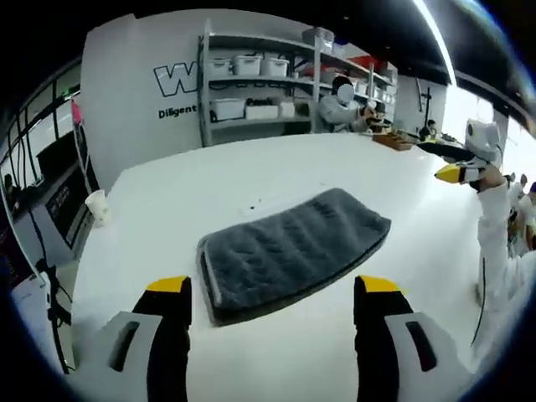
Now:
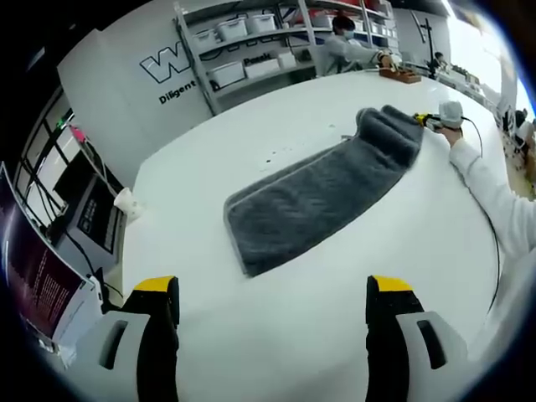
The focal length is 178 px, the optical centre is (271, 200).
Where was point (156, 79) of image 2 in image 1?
[162, 91]
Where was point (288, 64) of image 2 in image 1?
[287, 114]
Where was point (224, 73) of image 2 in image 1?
[225, 107]
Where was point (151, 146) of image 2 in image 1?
[137, 157]
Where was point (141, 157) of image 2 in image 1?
[124, 164]
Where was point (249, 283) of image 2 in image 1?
[217, 332]
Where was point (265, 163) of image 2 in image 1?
[248, 209]
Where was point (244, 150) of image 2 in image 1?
[229, 189]
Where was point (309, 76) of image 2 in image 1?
[303, 130]
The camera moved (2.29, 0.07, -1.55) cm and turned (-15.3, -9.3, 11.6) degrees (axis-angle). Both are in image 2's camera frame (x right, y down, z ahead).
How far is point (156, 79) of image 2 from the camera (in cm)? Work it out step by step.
Match in image 1: (162, 91)
Lens distortion: too large to triangulate
Depth ≈ 152.2 cm
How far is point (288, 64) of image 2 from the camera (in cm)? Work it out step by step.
Match in image 1: (287, 114)
Lens distortion: too large to triangulate
Depth ≈ 194.6 cm
